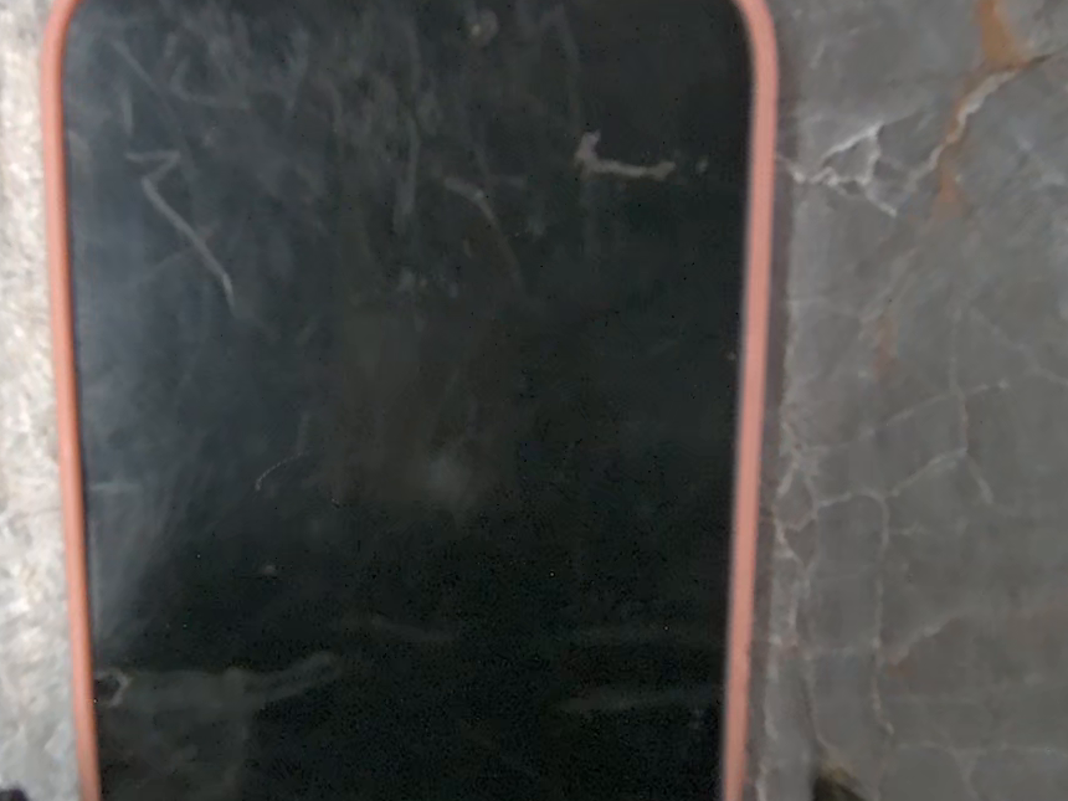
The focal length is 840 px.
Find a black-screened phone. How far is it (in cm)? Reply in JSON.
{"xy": [401, 420], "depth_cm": 9.1}
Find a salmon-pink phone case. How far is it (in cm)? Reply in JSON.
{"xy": [66, 420], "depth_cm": 8.9}
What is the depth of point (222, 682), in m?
0.094
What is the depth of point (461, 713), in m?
0.095
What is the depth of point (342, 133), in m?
0.086
